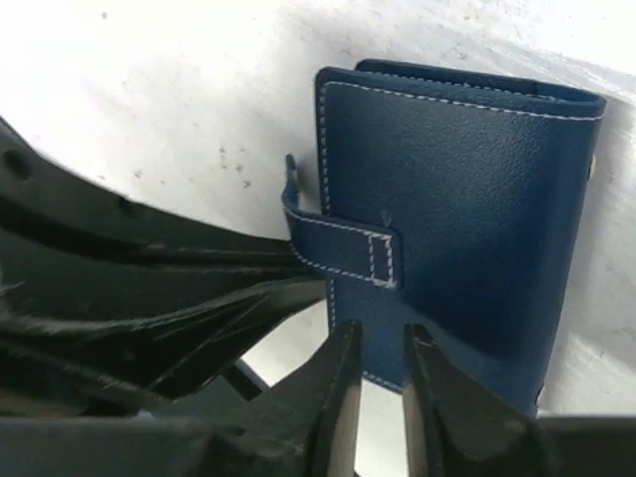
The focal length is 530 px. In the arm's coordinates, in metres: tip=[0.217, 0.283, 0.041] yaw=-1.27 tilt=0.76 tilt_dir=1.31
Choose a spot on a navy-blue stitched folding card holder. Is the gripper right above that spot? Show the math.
Navy-blue stitched folding card holder: pixel (455, 172)
Spot straight below the gripper: (401, 318)
Error right in the picture ≈ 0.015 m
Error up in the picture ≈ 0.047 m
Picture right, in the arm's axes = (cos(yaw), sin(yaw)) = (cos(-1.27), sin(-1.27)) = (0.296, -0.955)
Picture up, in the arm's axes = (-sin(yaw), cos(yaw)) = (0.955, 0.296)
Move = error right × picture right + error up × picture up = 0.015 × (0.296, -0.955) + 0.047 × (0.955, 0.296) = (0.049, 0.000) m
Target = tip + move = (0.217, 0.283) + (0.049, 0.000) = (0.266, 0.283) m
Length of the move = √(0.049² + 0.000²) = 0.049 m
Lined up (within 0.02 m)? 0.049 ≥ 0.02, so no
